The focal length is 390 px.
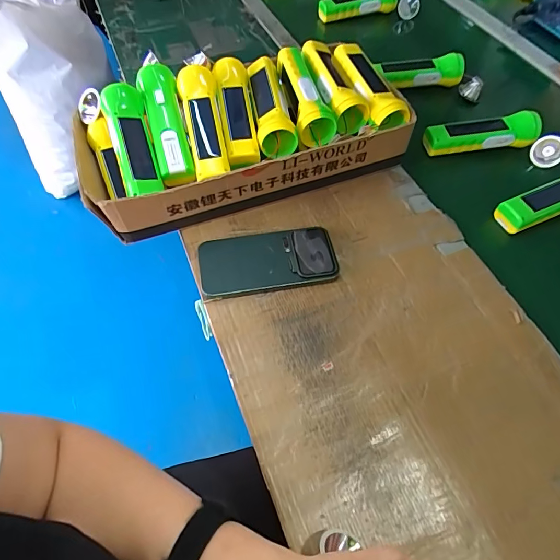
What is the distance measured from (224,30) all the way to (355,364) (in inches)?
28.73

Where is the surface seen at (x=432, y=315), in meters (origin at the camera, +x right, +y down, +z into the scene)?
(0.174, 0.041, 0.444)

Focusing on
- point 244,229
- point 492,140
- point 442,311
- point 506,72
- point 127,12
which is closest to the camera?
point 442,311

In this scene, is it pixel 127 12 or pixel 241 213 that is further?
pixel 127 12

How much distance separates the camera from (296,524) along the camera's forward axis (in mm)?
333

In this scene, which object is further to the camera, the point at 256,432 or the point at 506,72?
the point at 506,72

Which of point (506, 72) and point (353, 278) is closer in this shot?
point (353, 278)

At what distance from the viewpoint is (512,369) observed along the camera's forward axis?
410 millimetres

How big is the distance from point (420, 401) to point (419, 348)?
5.7cm

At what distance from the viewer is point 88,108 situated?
514 mm

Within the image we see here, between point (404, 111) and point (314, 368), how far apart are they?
35.4cm

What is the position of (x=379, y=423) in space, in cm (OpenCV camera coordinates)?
(9.7, 14.0, 37.9)

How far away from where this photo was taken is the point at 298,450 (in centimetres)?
36.5

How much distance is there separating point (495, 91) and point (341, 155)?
0.685m

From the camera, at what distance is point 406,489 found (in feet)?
1.146

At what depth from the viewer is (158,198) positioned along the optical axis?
44.3 cm

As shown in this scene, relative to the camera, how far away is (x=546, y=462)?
362 millimetres

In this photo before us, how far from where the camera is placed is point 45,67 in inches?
45.87

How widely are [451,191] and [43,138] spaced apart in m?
1.299

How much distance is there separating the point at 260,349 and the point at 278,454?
4.20 inches

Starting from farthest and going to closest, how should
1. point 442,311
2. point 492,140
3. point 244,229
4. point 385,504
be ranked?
point 492,140, point 244,229, point 442,311, point 385,504

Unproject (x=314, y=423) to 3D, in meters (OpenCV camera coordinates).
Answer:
(0.033, 0.140, 0.379)

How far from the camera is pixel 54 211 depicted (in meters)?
1.484
